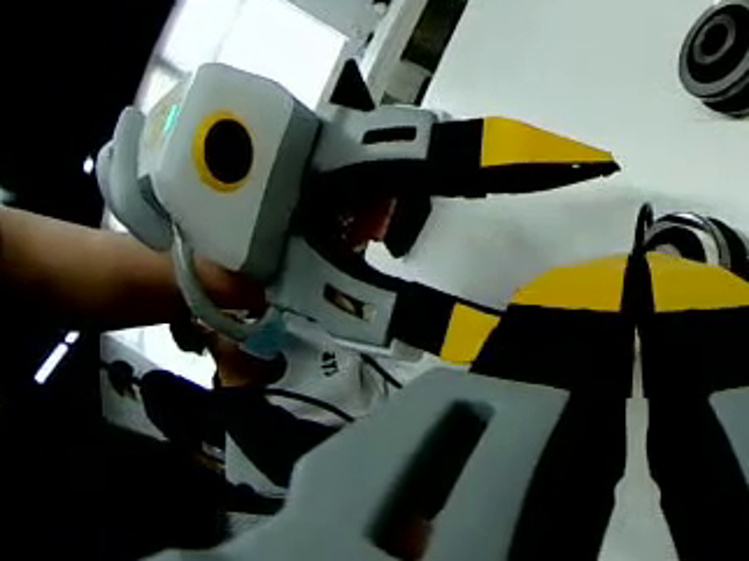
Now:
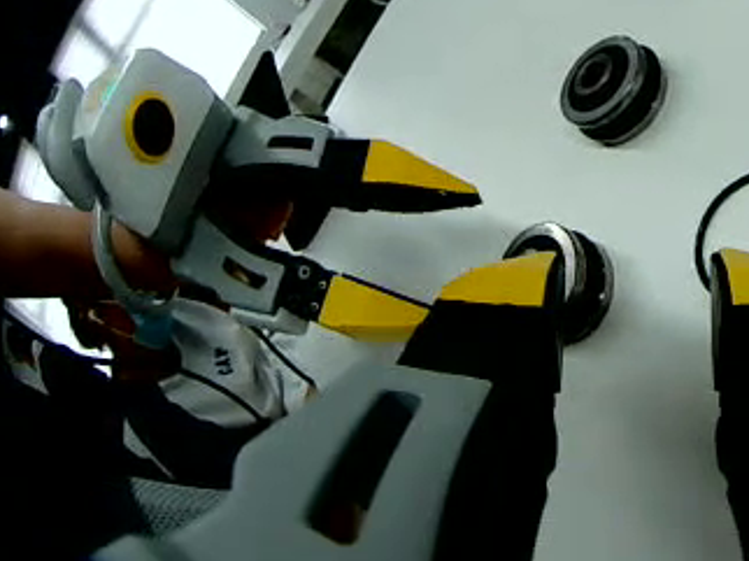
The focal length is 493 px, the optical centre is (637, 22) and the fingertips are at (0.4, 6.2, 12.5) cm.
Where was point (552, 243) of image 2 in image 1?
[685, 235]
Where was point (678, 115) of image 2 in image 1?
out of view
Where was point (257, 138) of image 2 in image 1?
[348, 137]
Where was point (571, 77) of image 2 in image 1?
[688, 46]
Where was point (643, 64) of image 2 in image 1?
out of view
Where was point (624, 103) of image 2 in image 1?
out of view
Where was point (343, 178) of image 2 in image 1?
[455, 166]
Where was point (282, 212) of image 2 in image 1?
[384, 210]
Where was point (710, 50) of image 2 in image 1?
out of view
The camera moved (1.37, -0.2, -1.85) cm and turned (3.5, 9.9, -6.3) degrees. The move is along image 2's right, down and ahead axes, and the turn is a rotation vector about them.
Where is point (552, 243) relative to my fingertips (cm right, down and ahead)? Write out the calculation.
In image 1: (685, 235)
Lens distortion: too large to triangulate
Depth by eye ≈ 15.2 cm
Right of the camera ≈ -2.8 cm
Down from the camera ≈ 7.4 cm
Offset = (right, down, depth) - fingertips = (-2.8, 7.4, 15.2) - (0.4, 6.2, 12.5) = (-3.2, 1.2, 2.7) cm
Between the fingers? no
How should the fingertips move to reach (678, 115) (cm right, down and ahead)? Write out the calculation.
In image 1: out of view, so can't triangulate
Depth by eye ≈ 18.1 cm
Right of the camera = (x - centre x) · depth / focal length = (678 - 637) · 18.1 / 493 = 1.5 cm
Down from the camera = (y - centre y) · depth / focal length = (115 - 22) · 18.1 / 493 = 3.4 cm
Offset = (right, down, depth) - fingertips = (1.5, 3.4, 18.1) - (0.4, 6.2, 12.5) = (1.1, -2.8, 5.6) cm
Between the fingers? no
